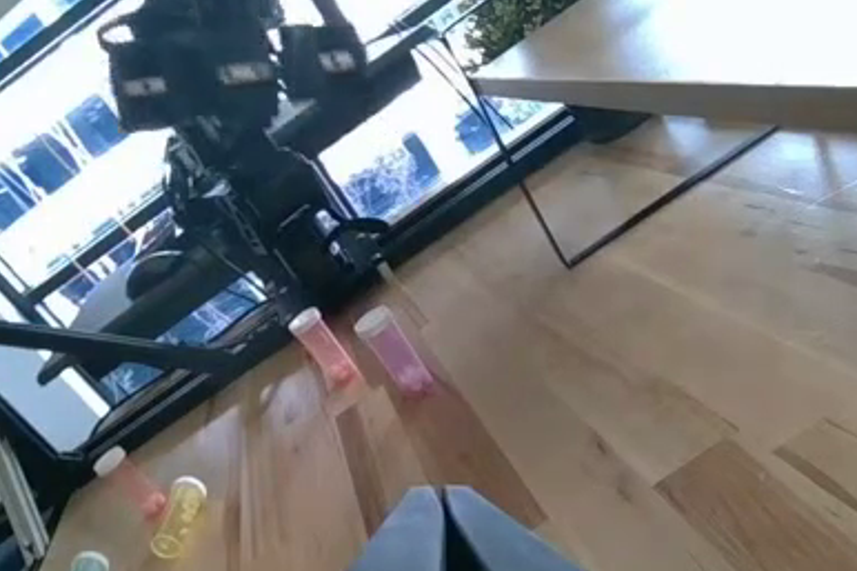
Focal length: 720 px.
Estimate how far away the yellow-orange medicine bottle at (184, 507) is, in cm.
53.4
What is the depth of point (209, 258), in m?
1.08
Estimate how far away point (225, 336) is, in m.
0.81
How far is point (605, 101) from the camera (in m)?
0.28
